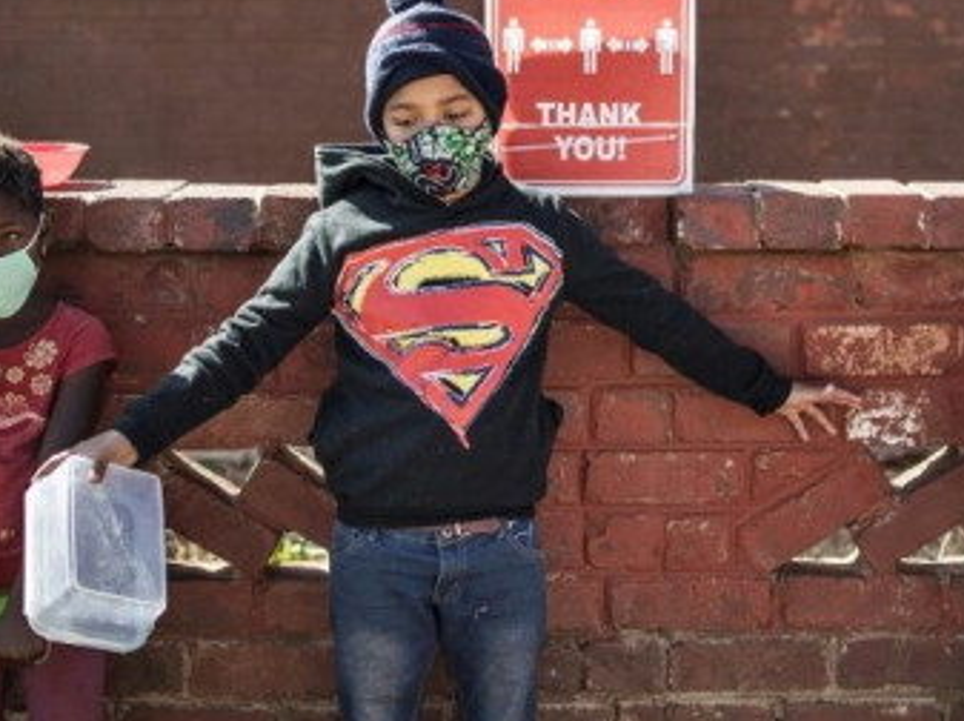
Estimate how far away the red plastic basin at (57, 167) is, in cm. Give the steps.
Endpoints: (24, 146), (90, 146)
Physical size ≈ 12.8 cm
Size in pixels = 90 - 24 = 66 px
Focal length ≈ 1890 px
Distance from the camera = focal length * physical size / size in pixels = 1890 * 12.8 / 66 = 366.5 cm
